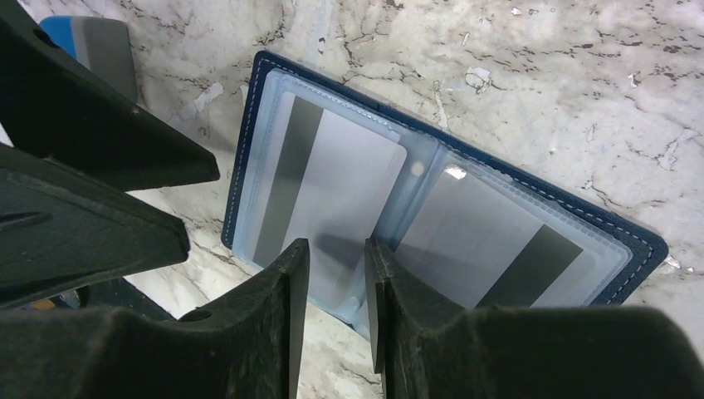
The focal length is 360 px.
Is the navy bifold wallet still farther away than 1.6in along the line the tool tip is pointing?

no

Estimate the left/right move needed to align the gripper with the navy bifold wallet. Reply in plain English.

The left-right offset of the navy bifold wallet with respect to the end effector is 0.2in right.

